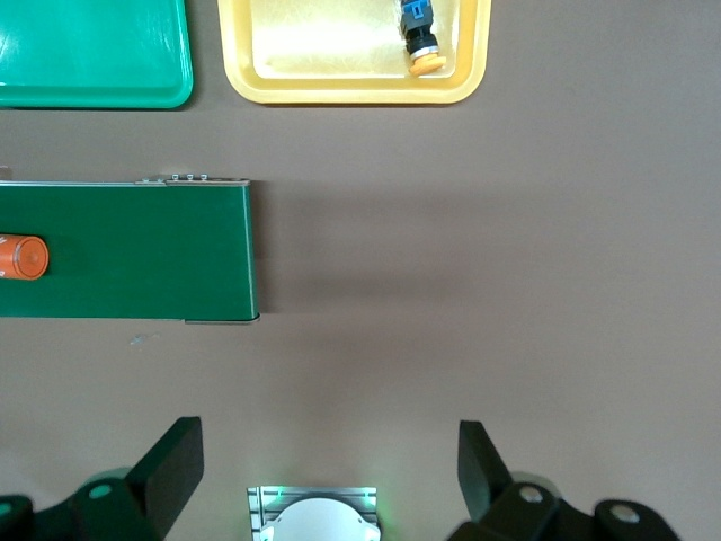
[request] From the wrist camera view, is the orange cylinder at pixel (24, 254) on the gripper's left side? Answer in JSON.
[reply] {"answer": true}
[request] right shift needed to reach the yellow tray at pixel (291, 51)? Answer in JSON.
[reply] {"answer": false}
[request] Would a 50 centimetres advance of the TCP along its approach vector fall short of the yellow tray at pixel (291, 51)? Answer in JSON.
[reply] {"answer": false}
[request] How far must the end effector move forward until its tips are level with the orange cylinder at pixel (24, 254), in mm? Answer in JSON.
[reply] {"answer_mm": 285}
